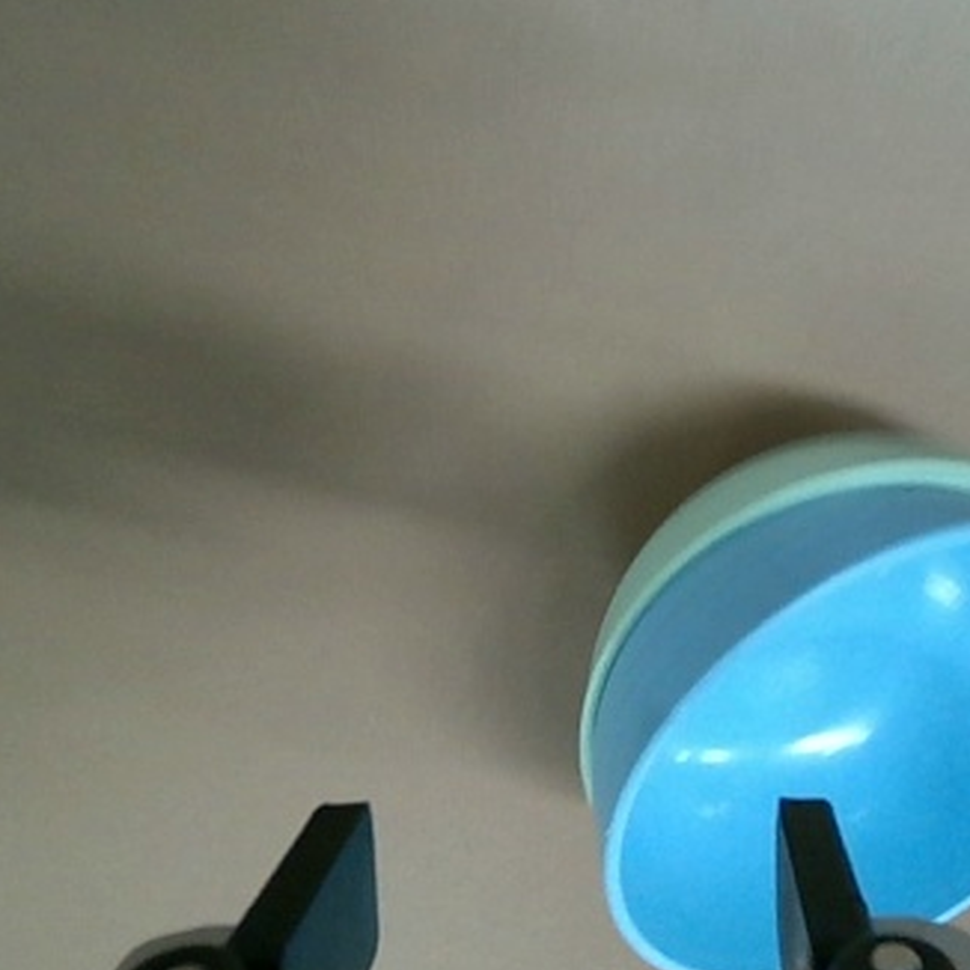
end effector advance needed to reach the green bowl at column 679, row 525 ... 4 inches
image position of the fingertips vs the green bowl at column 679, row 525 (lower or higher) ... lower
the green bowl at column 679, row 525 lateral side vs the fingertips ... right
